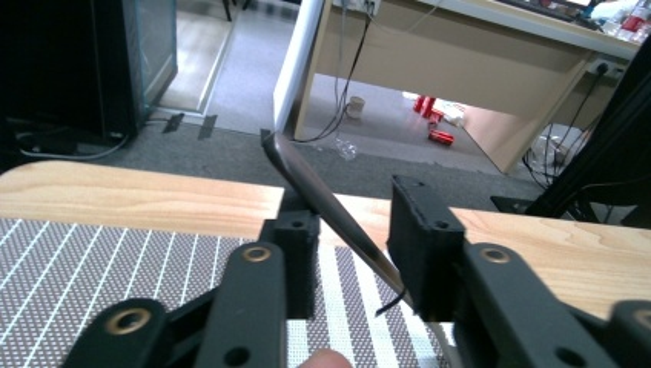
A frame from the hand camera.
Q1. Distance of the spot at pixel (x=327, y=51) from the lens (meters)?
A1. 1.30 meters

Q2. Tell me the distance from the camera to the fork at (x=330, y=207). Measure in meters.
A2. 0.09 meters

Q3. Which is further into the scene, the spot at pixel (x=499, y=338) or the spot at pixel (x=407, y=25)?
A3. the spot at pixel (x=407, y=25)

